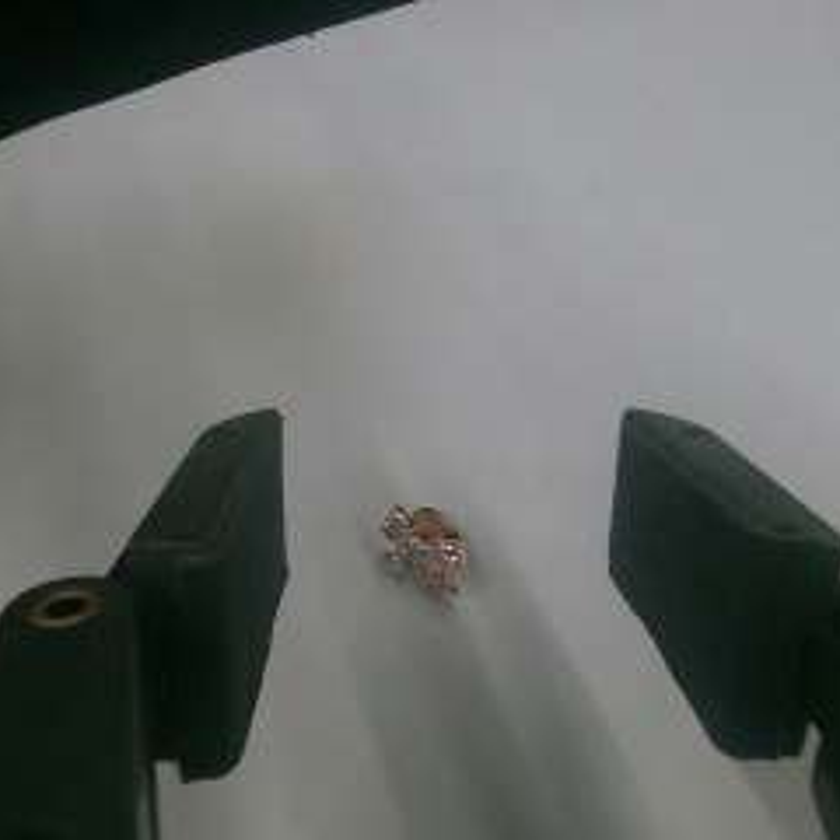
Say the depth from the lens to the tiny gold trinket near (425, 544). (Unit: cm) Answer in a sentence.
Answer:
The camera is 13 cm from the tiny gold trinket near (425, 544).
